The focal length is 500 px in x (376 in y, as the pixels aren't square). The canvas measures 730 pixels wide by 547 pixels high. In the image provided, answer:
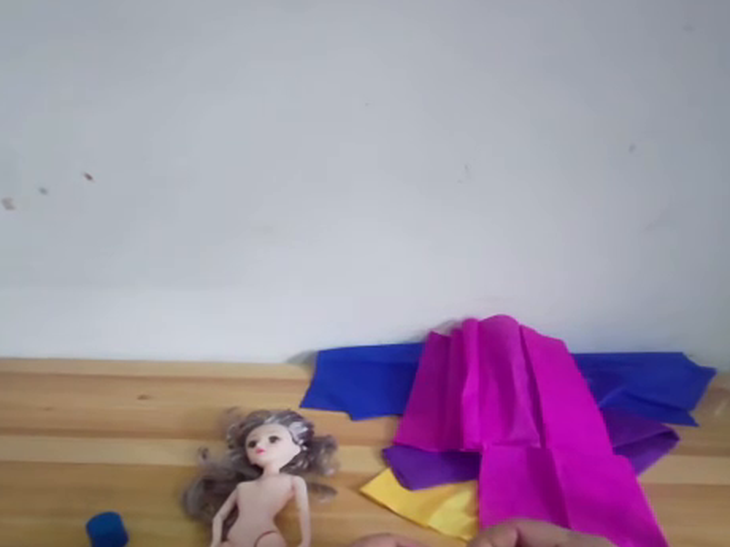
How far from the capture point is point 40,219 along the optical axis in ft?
1.996

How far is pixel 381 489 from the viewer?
17.43 inches

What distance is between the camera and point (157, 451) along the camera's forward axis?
0.486 meters

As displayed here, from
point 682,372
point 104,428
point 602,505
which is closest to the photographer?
point 602,505

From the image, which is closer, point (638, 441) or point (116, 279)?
point (638, 441)

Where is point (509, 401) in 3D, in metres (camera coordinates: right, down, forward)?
(0.155, 0.185, 0.538)

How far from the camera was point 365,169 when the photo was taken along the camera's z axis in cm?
61.7

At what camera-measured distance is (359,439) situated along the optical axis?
1.722ft

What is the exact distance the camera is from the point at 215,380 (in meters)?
0.651

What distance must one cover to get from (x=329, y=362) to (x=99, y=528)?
36.6cm

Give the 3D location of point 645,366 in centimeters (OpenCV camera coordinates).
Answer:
(34.0, 15.1, 62.4)

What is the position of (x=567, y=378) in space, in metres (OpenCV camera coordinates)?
(0.240, 0.167, 0.603)

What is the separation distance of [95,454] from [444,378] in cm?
39.9

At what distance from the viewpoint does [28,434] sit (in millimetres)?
508

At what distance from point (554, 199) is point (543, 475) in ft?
1.365

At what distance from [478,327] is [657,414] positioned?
231 millimetres

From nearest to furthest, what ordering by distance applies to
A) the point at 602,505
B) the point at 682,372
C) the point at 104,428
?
1. the point at 602,505
2. the point at 104,428
3. the point at 682,372

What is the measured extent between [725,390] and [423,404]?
1.329 ft

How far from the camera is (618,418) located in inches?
21.68

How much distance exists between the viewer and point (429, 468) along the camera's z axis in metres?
0.471

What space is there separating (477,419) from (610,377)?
0.196m

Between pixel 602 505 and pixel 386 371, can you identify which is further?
pixel 386 371
